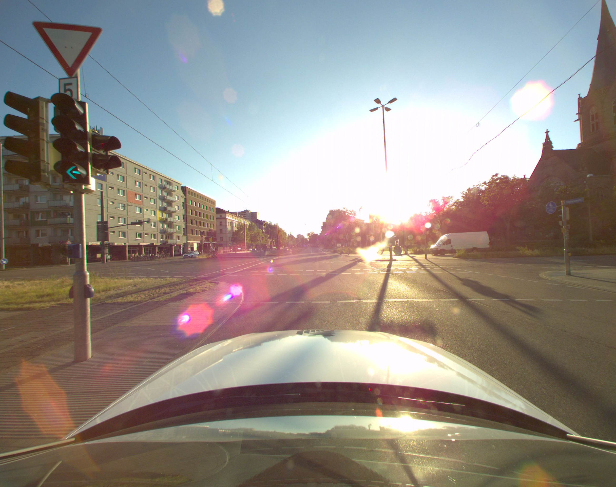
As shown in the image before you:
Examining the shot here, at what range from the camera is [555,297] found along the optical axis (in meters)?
6.45

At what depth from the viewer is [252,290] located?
8.09 metres

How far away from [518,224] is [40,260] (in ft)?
309

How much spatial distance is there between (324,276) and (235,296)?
17.5 feet

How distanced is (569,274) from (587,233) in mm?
54252

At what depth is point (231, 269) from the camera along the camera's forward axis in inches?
645

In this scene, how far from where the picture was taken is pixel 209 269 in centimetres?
1712

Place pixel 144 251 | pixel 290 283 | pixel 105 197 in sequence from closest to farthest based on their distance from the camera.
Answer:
pixel 290 283 → pixel 105 197 → pixel 144 251

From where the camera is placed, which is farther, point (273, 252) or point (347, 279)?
point (273, 252)

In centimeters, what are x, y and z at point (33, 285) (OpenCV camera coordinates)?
(-1197, 185, 989)

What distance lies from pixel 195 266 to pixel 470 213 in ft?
182

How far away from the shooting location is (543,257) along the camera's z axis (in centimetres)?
1910

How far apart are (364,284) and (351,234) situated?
41.3 meters

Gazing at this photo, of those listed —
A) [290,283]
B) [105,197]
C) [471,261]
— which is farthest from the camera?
[105,197]

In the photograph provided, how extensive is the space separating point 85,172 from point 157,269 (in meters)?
17.7

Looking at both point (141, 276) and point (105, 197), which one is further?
point (105, 197)

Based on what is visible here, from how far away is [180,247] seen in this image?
66382mm

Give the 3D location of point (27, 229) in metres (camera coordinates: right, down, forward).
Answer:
(-46.67, -2.06, 37.72)

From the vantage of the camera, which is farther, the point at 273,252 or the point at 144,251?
the point at 144,251

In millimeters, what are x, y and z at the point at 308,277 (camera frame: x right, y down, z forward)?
(-185, 1674, 11199)

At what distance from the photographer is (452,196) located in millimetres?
79822

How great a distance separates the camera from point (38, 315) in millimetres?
5755

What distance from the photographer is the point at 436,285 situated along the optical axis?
27.5ft
